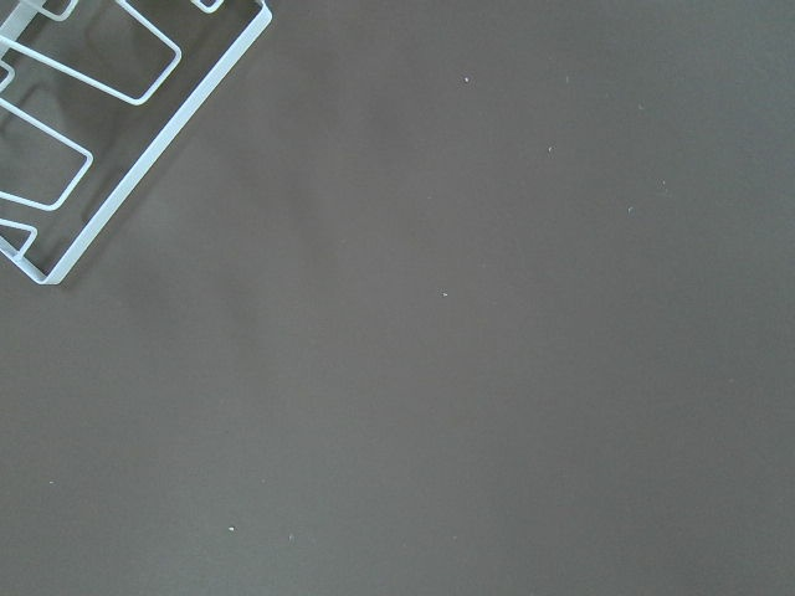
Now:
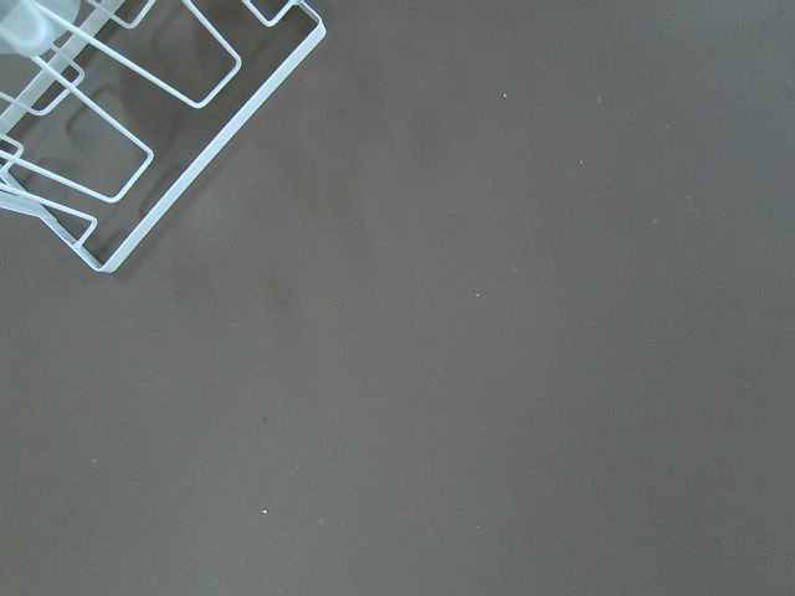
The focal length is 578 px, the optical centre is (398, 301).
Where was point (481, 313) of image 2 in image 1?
[449, 314]
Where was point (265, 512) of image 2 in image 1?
[232, 529]
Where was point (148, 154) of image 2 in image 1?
[87, 157]
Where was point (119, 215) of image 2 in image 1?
[61, 223]
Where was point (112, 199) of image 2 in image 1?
[51, 207]
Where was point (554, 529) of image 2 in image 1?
[533, 536]
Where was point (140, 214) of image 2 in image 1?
[83, 220]
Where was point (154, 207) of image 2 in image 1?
[97, 214]
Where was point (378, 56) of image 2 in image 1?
[328, 41]
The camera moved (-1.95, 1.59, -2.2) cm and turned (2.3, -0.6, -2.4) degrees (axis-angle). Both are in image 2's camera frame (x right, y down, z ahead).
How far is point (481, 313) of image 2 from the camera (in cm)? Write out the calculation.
Same point in image 1: (449, 314)
Lens distortion: small
With the camera's turn undone = (449, 314) rotated by (-2.3, 0.6, 2.4) degrees = (454, 340)
Parallax in x = 454 - 481 = -27 px
Pixels from centre = 454 - 398 = 56 px
Depth = (focal length * move right - pixels from centre * move ahead) / parallax = (578 * (-1.95) - 56 * (-2.2)) / (-27) = (-1127.1 - (-123.2)) / (-27) = -1003.9 / (-27) = 37.2 cm
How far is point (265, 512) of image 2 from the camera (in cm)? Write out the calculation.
Same point in image 1: (232, 529)
Lens distortion: small
With the camera's turn undone = (232, 529) rotated by (-2.3, 0.6, 2.4) degrees = (226, 548)
Parallax in x = 226 - 265 = -39 px
Pixels from centre = 226 - 398 = -172 px
Depth = (focal length * move right - pixels from centre * move ahead) / parallax = (578 * (-1.95) - (-172) * (-2.2)) / (-39) = (-1127.1 - 378.4) / (-39) = -1505.5 / (-39) = 38.6 cm
